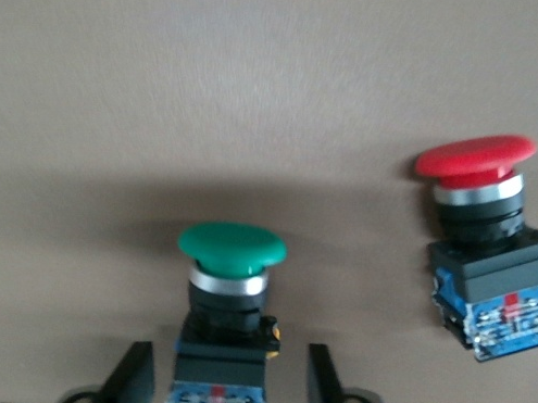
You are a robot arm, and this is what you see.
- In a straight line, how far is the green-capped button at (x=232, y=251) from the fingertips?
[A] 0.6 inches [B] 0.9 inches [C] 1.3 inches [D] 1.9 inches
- D
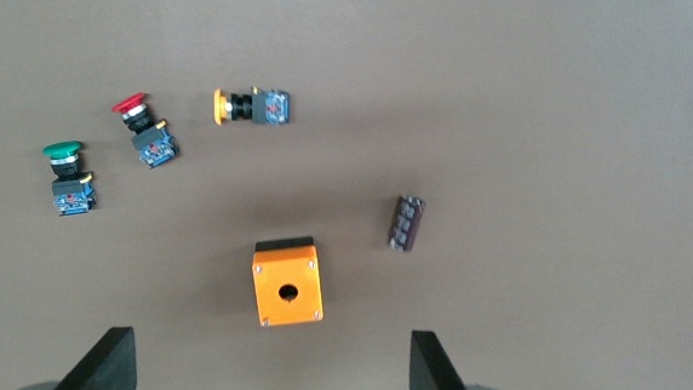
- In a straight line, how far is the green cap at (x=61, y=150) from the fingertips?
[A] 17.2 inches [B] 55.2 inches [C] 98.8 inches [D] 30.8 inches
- A
